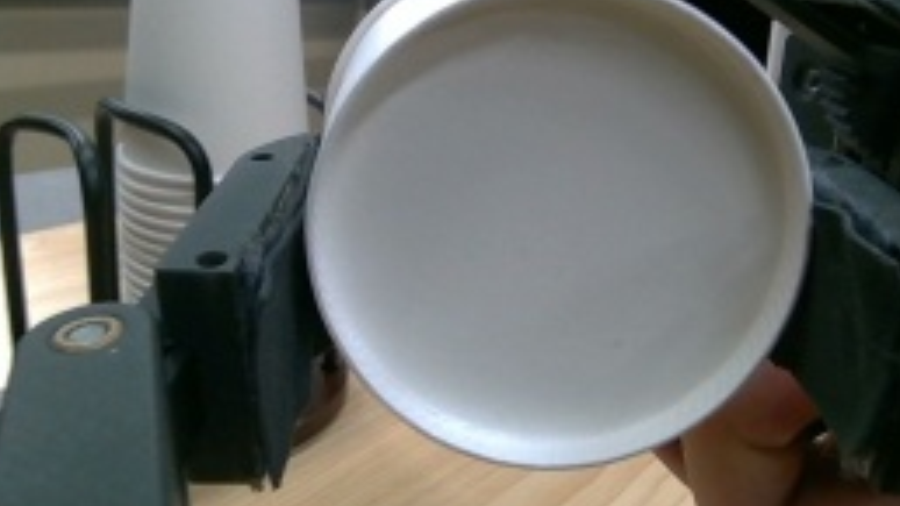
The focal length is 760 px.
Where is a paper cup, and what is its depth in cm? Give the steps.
Position in the image: (559, 197)
Edges: (308, 218), (807, 218)
Size in the image = 807 - 308 = 499 px
Actual size ≈ 5.8 cm
Depth = focal length × actual size / size in the image = 760 × 5.8 / 499 = 8.8 cm
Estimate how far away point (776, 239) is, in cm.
8.9
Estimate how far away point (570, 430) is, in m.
0.09
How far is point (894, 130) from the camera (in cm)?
13.8
